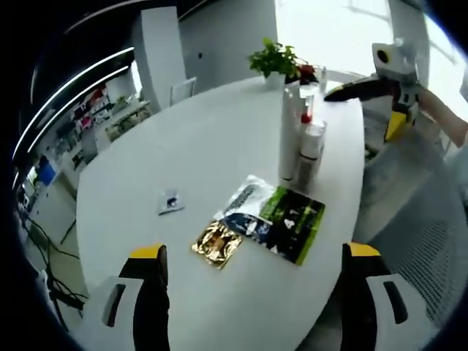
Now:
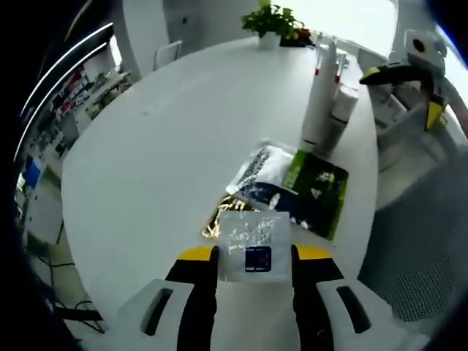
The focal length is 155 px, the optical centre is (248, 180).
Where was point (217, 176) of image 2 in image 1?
[208, 206]
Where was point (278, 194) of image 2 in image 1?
[254, 223]
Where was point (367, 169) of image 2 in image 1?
[347, 200]
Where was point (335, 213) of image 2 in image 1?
[305, 241]
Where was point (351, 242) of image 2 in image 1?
[321, 268]
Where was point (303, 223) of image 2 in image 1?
[273, 248]
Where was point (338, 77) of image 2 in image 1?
[309, 117]
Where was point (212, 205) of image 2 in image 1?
[201, 228]
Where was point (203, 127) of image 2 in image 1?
[203, 165]
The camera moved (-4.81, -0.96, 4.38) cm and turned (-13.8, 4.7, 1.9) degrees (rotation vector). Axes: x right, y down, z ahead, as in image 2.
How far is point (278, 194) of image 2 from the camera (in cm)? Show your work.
Same point in image 1: (254, 223)
Lens distortion: small
With the camera's turn undone = (254, 223) rotated by (13.8, -4.7, -1.9) degrees = (242, 185)
Disparity in x = 242 − 278 = -36 px
Pixels from centre = 242 − 248 = -6 px
Depth = (focal length × move right − pixels from centre × move ahead) ÷ disparity = (155 × (-4.81) − (-6) × 4.38) ÷ (-36) = (-745.55 − (-26.28)) ÷ (-36) = -719.27 ÷ (-36) = 20.0 cm
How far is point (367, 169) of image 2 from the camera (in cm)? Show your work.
Same point in image 1: (347, 200)
Lens distortion: too large to triangulate
Depth by eye ≈ 21.6 cm
